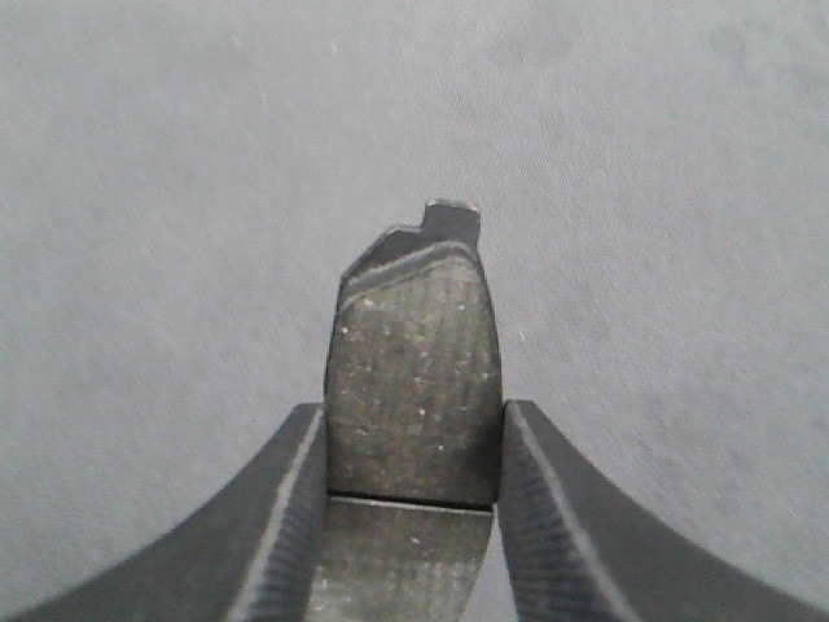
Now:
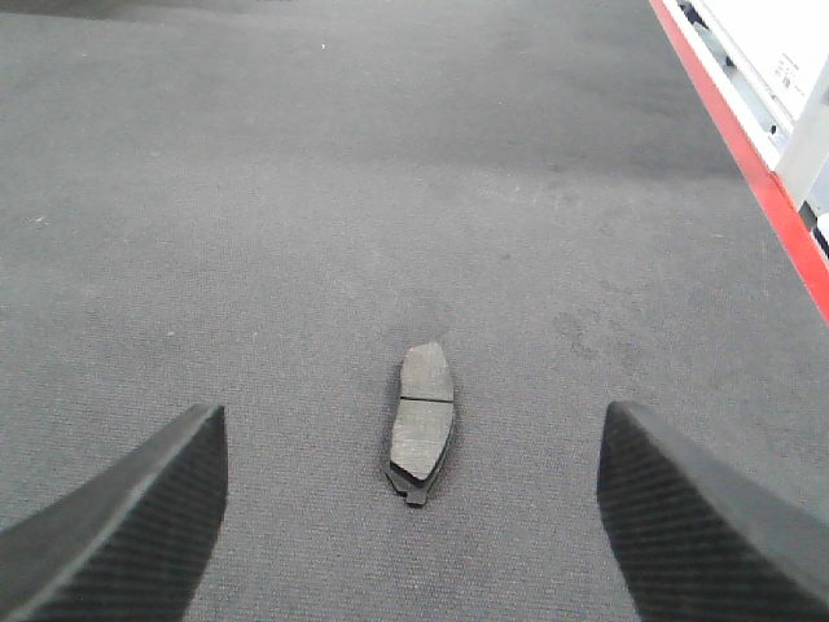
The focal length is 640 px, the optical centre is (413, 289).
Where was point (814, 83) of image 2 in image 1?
out of view
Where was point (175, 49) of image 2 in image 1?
out of view
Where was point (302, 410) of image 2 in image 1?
[390, 135]
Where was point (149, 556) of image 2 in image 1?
on the gripper
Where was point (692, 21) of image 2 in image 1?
out of view
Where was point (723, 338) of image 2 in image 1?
out of view
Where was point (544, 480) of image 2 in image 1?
[678, 228]
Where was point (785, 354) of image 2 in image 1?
out of view
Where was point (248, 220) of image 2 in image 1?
out of view
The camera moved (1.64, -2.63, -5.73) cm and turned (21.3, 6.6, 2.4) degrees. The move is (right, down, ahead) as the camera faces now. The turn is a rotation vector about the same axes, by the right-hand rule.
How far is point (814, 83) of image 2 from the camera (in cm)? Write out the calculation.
In image 1: out of view, so can't triangulate
Depth by eye ≈ 58.8 cm
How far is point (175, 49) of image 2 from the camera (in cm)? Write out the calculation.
In image 1: out of view, so can't triangulate
Depth by eye ≈ 77.7 cm
